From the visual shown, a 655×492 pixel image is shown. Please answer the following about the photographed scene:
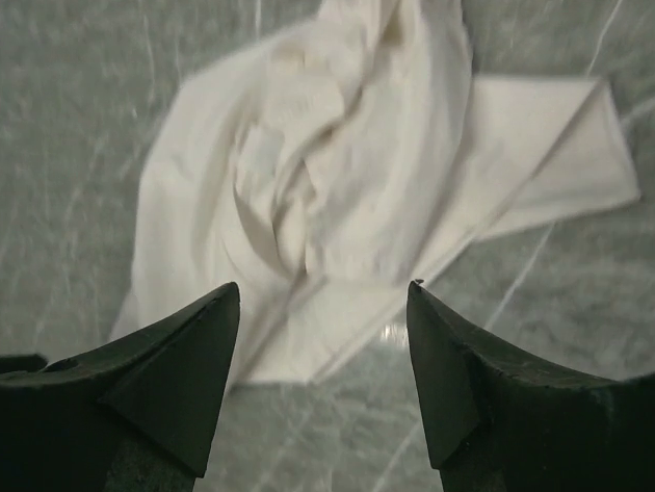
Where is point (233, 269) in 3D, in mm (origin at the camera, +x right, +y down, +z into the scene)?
(-78, 20, 342)

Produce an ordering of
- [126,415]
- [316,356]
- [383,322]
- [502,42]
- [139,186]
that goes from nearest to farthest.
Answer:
[126,415], [502,42], [383,322], [316,356], [139,186]

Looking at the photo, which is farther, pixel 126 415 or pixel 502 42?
pixel 502 42

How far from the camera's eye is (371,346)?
0.323 m

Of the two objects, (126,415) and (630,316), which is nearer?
(126,415)

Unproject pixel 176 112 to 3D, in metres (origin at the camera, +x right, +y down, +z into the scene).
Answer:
(-0.144, -0.126, 0.389)

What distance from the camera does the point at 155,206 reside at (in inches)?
15.58

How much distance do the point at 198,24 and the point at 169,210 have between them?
0.174 meters

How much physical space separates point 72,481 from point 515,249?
10.68 inches

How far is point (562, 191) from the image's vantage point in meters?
0.260

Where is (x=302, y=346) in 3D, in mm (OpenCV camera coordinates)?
(-22, 86, 349)

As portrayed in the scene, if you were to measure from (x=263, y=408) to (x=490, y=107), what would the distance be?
30.9 cm

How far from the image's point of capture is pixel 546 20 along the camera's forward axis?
0.258 meters

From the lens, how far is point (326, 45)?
313 millimetres

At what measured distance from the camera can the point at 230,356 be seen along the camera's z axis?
0.460ft

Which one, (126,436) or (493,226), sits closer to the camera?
(126,436)

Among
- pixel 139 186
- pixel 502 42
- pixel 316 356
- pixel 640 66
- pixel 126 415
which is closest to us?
pixel 126 415

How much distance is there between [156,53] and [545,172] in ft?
1.202

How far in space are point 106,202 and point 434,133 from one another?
350 mm

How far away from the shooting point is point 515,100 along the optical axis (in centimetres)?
26.8

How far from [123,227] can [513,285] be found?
1.240 ft

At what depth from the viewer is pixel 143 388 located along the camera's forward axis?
0.258 feet

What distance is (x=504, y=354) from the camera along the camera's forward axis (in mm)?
84
